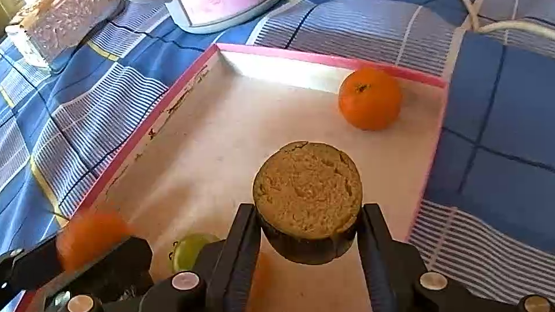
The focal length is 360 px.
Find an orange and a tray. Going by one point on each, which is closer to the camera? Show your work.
Orange: at (368, 96), depth ≈ 20.2 cm
Tray: at (182, 175), depth ≈ 23.0 cm
Depths: 20.2 < 23.0
Closer to the camera: orange
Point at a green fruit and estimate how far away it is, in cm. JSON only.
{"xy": [185, 250], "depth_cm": 16.0}
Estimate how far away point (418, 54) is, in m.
0.254
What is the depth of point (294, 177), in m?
0.108
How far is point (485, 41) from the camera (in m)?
0.239
